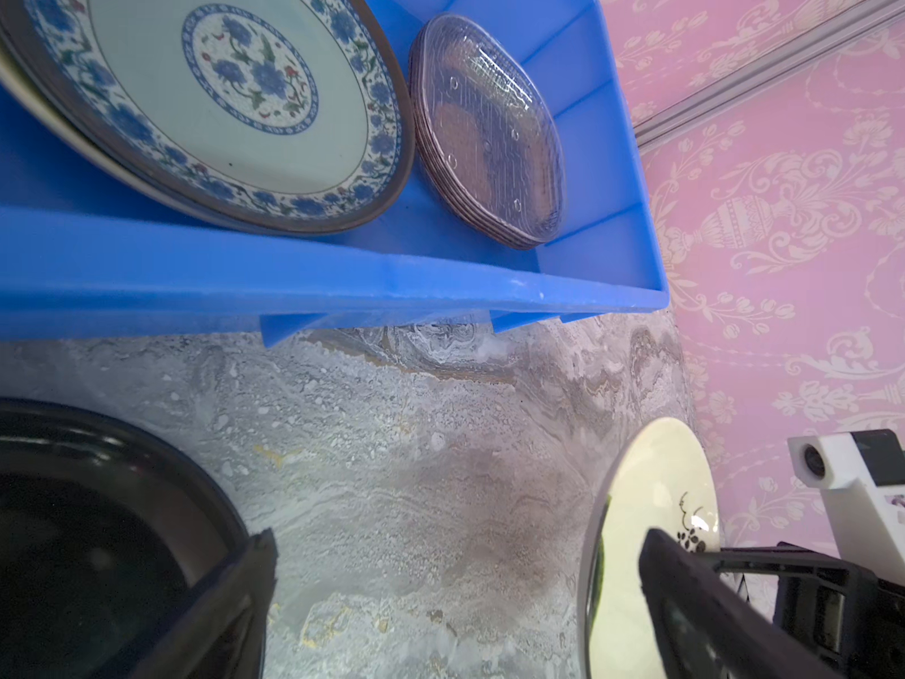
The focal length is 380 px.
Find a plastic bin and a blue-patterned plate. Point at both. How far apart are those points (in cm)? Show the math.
Plastic bin: pixel (52, 256), depth ≈ 5.3 cm
Blue-patterned plate: pixel (245, 102), depth ≈ 16.0 cm
Offset across the image ≈ 8.7 cm
Depth offset = 16.0 − 5.3 = 10.7 cm
Total distance = √(offset across the image² + depth offset²) = √(8.7² + 10.7²) = 13.8 cm
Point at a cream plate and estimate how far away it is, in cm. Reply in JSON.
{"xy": [656, 491], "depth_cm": 23.2}
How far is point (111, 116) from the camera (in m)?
0.12
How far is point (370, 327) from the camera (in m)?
0.20
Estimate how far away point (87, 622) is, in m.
0.11
